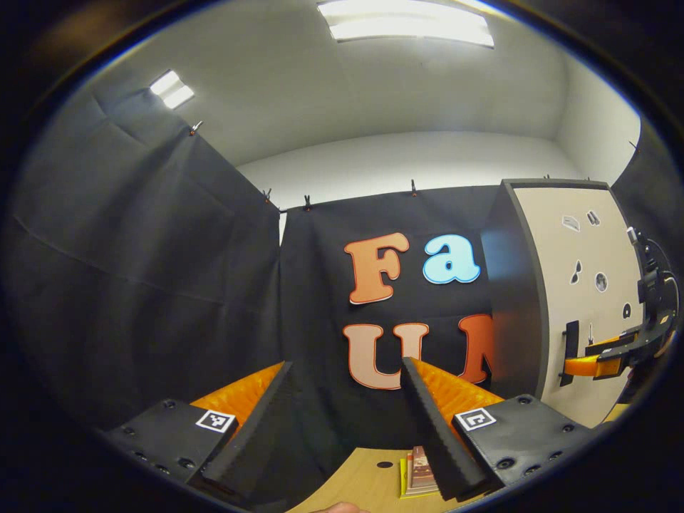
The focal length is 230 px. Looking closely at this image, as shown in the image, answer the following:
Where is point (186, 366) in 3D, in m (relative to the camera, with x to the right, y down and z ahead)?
(-0.423, 0.335, 0.438)

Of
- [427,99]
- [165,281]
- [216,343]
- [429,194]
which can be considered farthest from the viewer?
[427,99]

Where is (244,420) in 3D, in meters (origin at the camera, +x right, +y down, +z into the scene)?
(-0.045, 0.083, 0.070)

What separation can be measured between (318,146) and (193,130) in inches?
72.21

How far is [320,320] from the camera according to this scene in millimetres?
884

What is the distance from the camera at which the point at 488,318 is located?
65.3 centimetres

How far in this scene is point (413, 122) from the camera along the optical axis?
5.957 feet

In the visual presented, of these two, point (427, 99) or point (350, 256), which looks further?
point (427, 99)

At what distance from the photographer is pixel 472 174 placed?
5.052 feet

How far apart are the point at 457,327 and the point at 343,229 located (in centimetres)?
66.6

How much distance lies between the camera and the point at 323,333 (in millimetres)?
862

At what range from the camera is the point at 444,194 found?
957 millimetres

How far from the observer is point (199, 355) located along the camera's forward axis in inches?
19.55

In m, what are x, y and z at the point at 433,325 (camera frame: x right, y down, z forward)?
(0.324, 0.280, 0.728)

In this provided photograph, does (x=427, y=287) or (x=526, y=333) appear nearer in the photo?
(x=526, y=333)

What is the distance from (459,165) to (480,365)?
5.672 ft

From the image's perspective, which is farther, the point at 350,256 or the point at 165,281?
the point at 350,256

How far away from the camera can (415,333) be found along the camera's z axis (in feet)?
2.429

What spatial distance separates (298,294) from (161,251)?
581 mm

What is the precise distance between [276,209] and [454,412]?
3.936 ft

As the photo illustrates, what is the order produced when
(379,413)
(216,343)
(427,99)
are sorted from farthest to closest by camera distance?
(427,99)
(379,413)
(216,343)

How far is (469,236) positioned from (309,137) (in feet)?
6.741

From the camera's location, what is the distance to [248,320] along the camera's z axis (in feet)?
2.444
